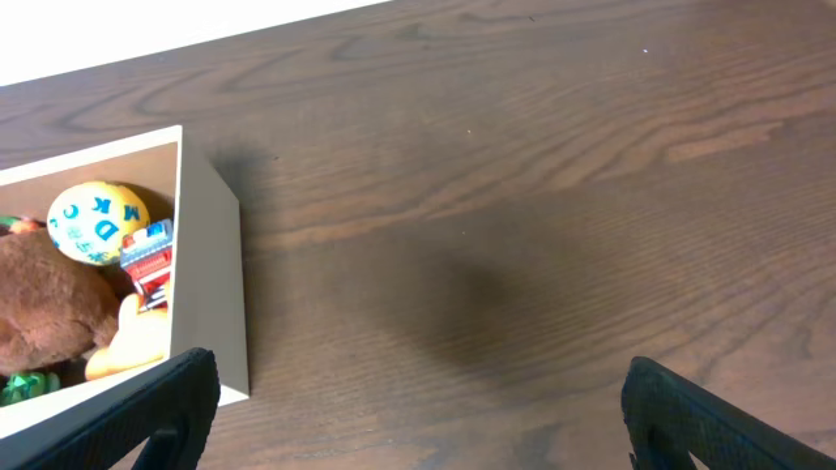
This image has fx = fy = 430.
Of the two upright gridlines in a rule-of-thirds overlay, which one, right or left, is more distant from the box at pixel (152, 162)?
right
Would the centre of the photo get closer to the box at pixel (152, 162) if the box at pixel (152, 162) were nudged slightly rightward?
yes
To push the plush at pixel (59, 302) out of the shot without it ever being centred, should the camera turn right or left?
right
